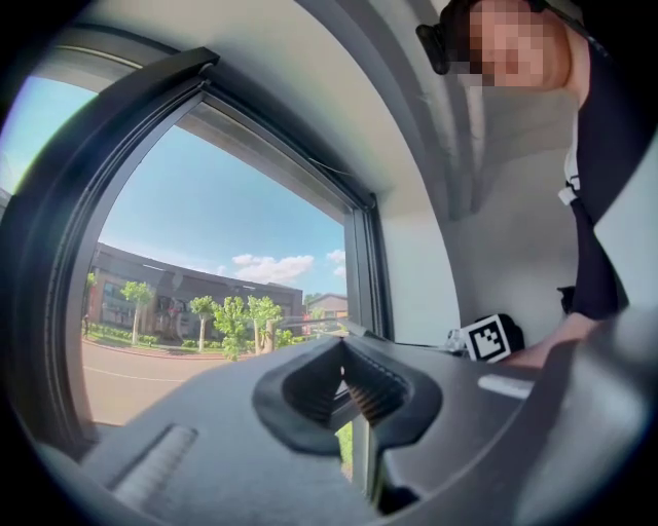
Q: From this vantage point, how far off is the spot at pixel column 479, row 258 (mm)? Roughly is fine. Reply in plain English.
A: The spot at pixel column 479, row 258 appears at a camera distance of 1035 mm.
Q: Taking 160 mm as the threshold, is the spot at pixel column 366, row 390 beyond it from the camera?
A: nope
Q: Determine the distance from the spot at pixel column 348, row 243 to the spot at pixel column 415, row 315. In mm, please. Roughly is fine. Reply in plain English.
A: Measured in 3D, the distance from the spot at pixel column 348, row 243 to the spot at pixel column 415, row 315 is 430 mm.
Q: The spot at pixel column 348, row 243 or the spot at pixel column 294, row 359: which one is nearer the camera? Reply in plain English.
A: In the comparison between the spot at pixel column 348, row 243 and the spot at pixel column 294, row 359, the closer to the camera is the spot at pixel column 294, row 359.
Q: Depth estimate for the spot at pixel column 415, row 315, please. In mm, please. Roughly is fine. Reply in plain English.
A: The spot at pixel column 415, row 315 has a depth from the camera of 521 mm.
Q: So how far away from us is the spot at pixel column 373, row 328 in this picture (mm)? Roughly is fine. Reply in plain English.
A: From the lens, the spot at pixel column 373, row 328 is about 567 mm away.
